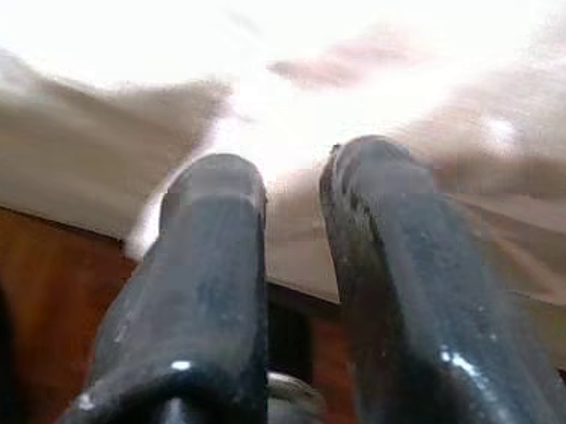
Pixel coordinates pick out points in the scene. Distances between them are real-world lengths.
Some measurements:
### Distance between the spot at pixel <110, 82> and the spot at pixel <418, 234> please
roughly 17.7 centimeters

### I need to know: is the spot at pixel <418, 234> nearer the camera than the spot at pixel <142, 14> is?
yes

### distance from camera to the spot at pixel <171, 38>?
roughly 21.2 centimeters

